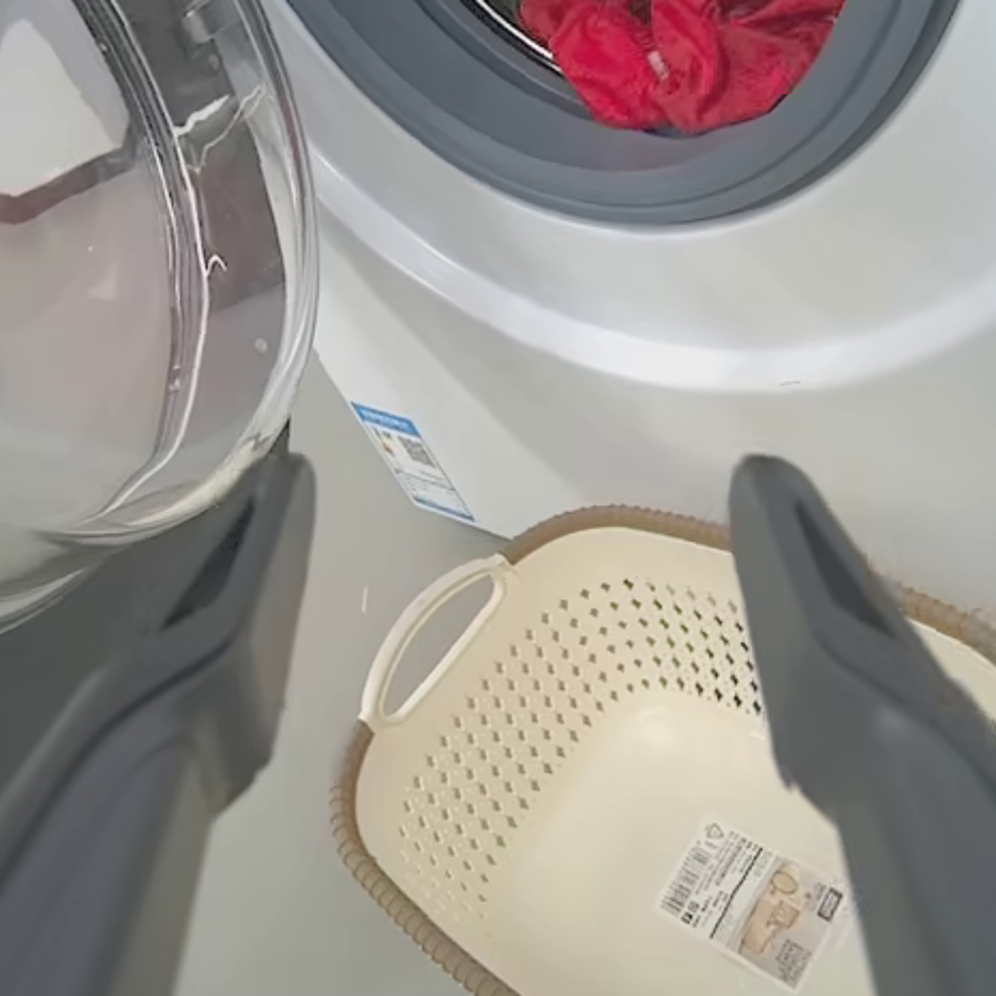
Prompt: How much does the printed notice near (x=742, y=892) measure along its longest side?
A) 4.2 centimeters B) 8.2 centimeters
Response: B

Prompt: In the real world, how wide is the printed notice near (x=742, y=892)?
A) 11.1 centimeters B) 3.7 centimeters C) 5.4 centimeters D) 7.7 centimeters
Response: C

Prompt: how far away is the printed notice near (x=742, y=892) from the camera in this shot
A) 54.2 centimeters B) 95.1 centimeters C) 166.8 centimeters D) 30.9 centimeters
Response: A

